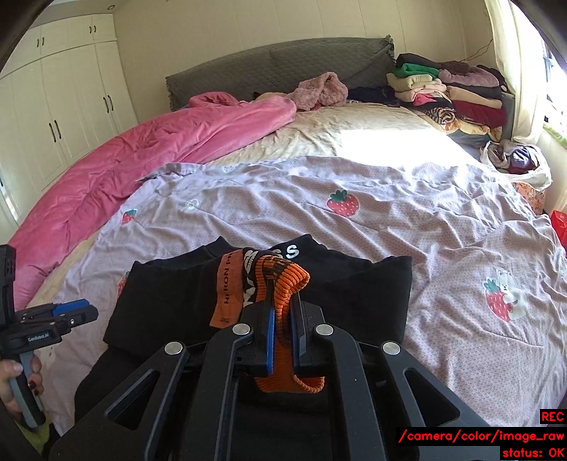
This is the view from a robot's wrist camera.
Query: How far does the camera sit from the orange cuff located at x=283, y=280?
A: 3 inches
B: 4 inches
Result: B
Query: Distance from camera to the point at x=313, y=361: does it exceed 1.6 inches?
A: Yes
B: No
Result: A
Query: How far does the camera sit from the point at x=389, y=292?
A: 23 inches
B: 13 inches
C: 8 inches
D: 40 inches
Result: C
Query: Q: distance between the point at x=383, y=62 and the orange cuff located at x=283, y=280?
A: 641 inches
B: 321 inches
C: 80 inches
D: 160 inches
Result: C
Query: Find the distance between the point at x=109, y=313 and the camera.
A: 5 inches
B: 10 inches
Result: B
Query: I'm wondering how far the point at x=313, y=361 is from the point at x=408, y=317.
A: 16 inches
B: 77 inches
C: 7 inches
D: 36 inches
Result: C
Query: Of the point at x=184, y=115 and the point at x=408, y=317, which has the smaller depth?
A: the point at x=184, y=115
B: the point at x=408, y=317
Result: B
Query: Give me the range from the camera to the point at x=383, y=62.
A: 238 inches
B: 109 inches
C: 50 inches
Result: C
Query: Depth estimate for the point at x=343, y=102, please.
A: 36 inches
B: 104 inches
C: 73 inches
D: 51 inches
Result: D
